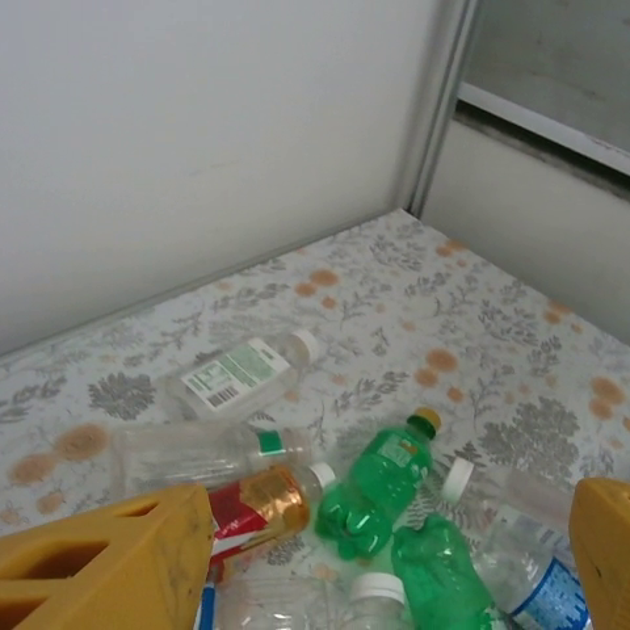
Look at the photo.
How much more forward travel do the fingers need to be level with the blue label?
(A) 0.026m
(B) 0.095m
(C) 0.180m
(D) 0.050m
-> C
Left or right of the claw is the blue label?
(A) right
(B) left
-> A
